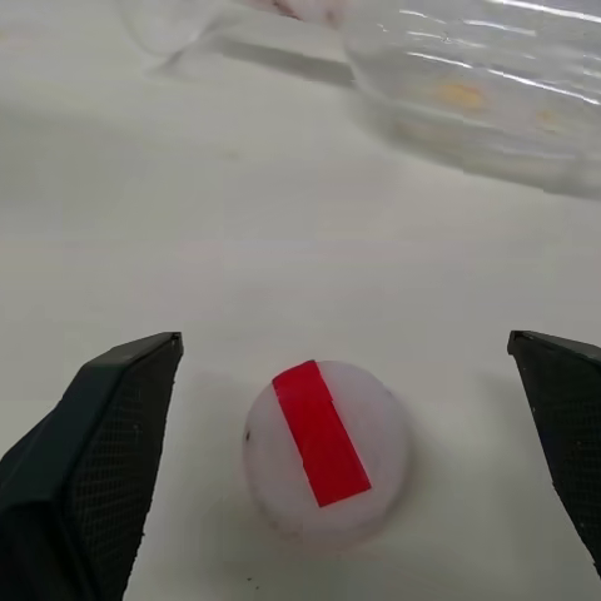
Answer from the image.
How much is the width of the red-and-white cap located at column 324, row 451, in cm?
3.3
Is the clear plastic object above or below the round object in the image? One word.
Above
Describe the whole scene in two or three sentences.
Two black gripper fingers reach in from the left and right edges over a whitish surface. Between them, near the bottom, is a round white cap-like object with a red strip across it. A clear, shiny object that looks like a plastic bottle lies at the top right, partly out of view.
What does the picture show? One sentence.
A round white cap-like object with a red strip sits on a pale surface between two black gripper fingers, with a clear plastic object behind it.
